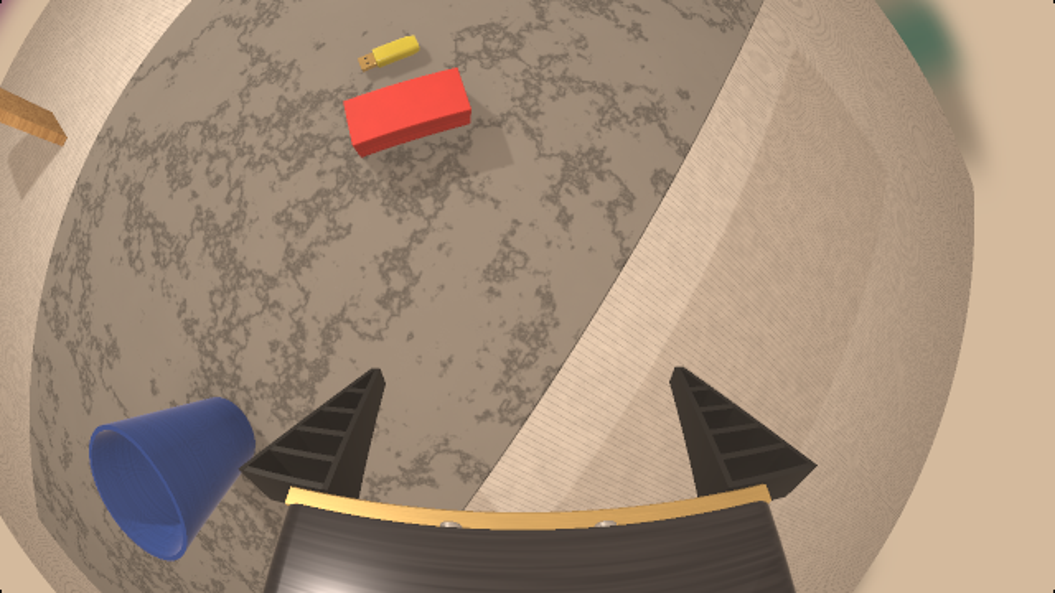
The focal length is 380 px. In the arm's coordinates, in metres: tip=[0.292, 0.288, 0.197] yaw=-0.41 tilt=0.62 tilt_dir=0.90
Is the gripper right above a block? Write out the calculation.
Block: at (407, 111)
Where the gripper would land if it went straight down: (492, 332)
Error right in the picture ≈ -0.056 m
Error up in the picture ≈ 0.142 m
Picture right, in the arm's axes = (cos(yaw), sin(yaw)) = (cos(-0.41), sin(-0.41)) = (0.917, -0.399)
Picture up, in the arm's axes = (-sin(yaw), cos(yaw)) = (0.399, 0.917)
Move = error right × picture right + error up × picture up = -0.056 × (0.917, -0.399) + 0.142 × (0.399, 0.917) = (0.005, 0.153) m
New position = tip + move = (0.292, 0.288) + (0.005, 0.153) = (0.297, 0.441) m
Distance to move = √(0.005² + 0.153²) = 0.153 m
Lined up (within 0.02 m)? 0.153 ≥ 0.02, so no
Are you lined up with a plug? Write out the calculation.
Plug: at (389, 53)
Where the gripper would land if it went straight down: (492, 332)
Error right in the picture ≈ -0.077 m
Error up in the picture ≈ 0.200 m
Picture right, in the arm's axes = (cos(yaw), sin(yaw)) = (cos(-0.41), sin(-0.41)) = (0.917, -0.399)
Picture up, in the arm's axes = (-sin(yaw), cos(yaw)) = (0.399, 0.917)
Move = error right × picture right + error up × picture up = -0.077 × (0.917, -0.399) + 0.200 × (0.399, 0.917) = (0.009, 0.214) m
New position = tip + move = (0.292, 0.288) + (0.009, 0.214) = (0.301, 0.502) m
Distance to move = √(0.009² + 0.214²) = 0.214 m
Lined up (within 0.02 m)? 0.214 ≥ 0.02, so no
